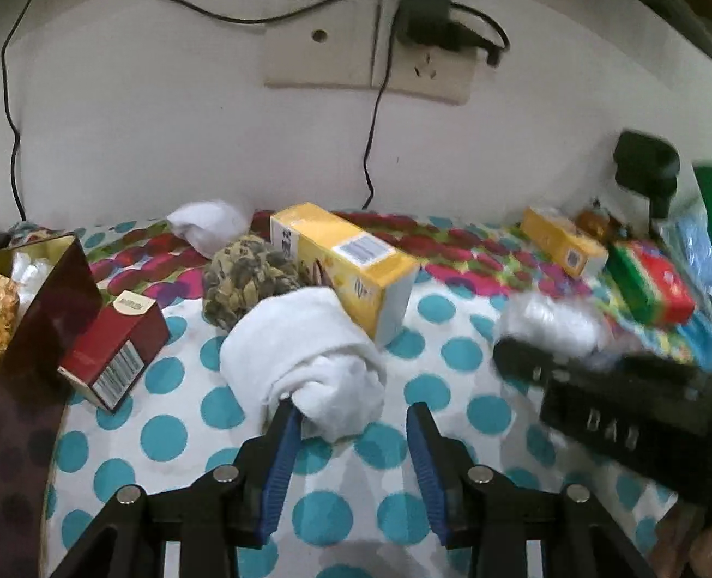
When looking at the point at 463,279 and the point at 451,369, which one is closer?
the point at 451,369

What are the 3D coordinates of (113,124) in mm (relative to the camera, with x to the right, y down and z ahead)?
(-217, -156, 216)

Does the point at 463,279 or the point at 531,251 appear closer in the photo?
the point at 463,279

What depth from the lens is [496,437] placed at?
0.469 ft

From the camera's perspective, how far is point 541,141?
27.7cm

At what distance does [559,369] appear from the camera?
113 mm

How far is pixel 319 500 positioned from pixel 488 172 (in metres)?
0.309

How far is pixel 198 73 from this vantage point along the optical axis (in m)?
0.209

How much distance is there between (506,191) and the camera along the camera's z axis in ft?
1.027

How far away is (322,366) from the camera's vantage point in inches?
4.59

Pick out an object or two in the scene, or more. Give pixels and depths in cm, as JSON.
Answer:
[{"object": "spotted cloth", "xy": [173, 434], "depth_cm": 12.9}, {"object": "rolled white towel", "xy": [302, 357], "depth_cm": 11.9}]

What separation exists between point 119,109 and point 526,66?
363mm

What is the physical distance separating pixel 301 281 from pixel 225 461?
9.8cm

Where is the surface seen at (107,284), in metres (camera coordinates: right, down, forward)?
(-0.187, -0.008, 0.202)

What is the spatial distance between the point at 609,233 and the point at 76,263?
0.465 m

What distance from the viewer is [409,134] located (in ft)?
0.886

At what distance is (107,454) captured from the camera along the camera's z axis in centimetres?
11.2

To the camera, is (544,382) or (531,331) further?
(531,331)
